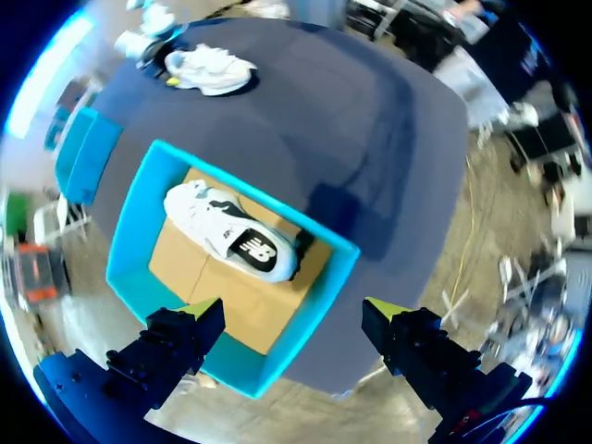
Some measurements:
When you look at this photo, can you tell me which of the two, the surface at column 213, row 278 or the white shoe seen at column 232, row 232, is positioned farther away from the camera that took it? -> The surface at column 213, row 278.
When you look at this photo, can you tell me which of the two, the surface at column 259, row 339 or the surface at column 172, row 209, is positioned farther away from the camera that took it? -> The surface at column 259, row 339.
What's the depth to the surface at column 425, row 148? -> Roughly 370 mm.
